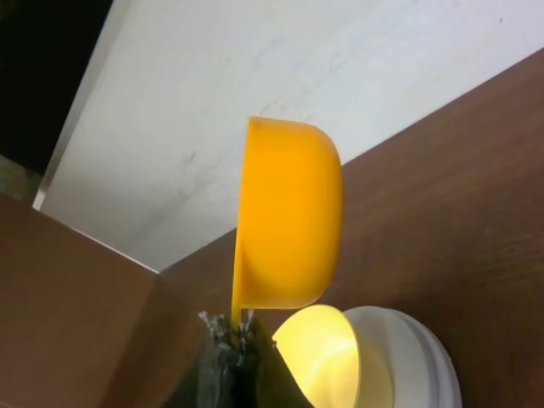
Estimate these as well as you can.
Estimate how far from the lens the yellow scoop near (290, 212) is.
about 10.5 centimetres
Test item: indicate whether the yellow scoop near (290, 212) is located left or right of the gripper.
right
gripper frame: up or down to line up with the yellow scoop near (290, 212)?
up
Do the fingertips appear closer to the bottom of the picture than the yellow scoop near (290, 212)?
yes
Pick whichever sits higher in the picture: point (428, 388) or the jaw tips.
the jaw tips
